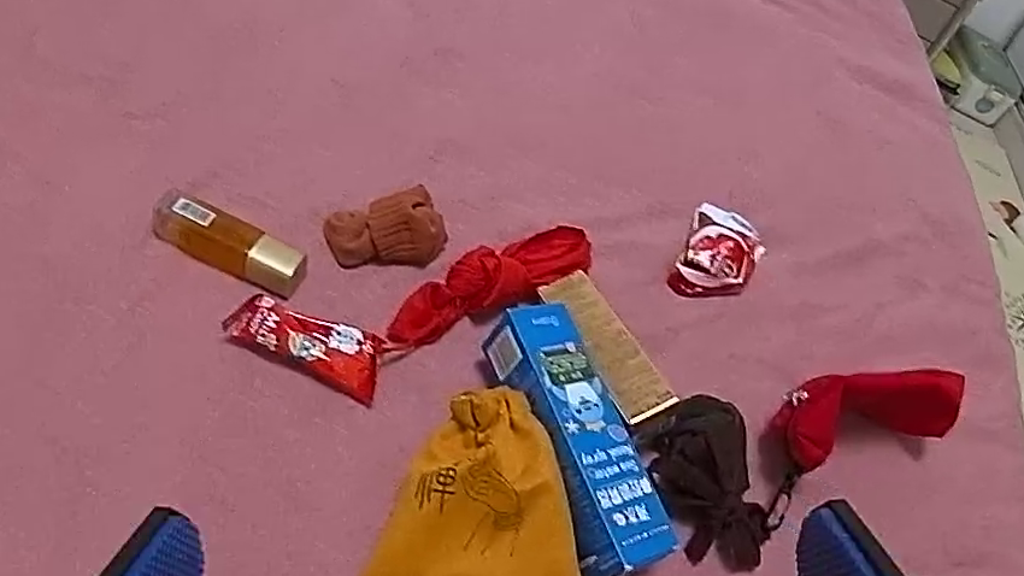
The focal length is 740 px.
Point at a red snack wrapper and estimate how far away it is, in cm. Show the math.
Location: (305, 346)
Endpoints: (239, 307), (378, 374)
Size in pixels = √((378 - 239)² + (374 - 307)²) = 154 px
Physical size ≈ 10.1 cm
Distance from the camera = focal length × physical size / size in pixels = 740 × 10.1 / 154 = 48.5 cm
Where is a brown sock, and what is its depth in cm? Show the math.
Location: (389, 225)
Endpoints: (332, 255), (443, 218)
Size in pixels = √((443 - 332)² + (255 - 218)²) = 117 px
Physical size ≈ 8.2 cm
Distance from the camera = focal length × physical size / size in pixels = 740 × 8.2 / 117 = 51.9 cm
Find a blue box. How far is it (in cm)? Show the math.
Location: (584, 448)
Endpoints: (516, 307), (637, 571)
Size in pixels = √((637 - 516)² + (571 - 307)²) = 290 px
Physical size ≈ 17.4 cm
Distance from the camera = focal length × physical size / size in pixels = 740 × 17.4 / 290 = 44.4 cm
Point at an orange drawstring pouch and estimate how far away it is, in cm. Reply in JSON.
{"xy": [480, 527], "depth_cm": 40.2}
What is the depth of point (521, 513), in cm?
40.2
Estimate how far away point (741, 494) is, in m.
0.471
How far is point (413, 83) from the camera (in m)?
0.635
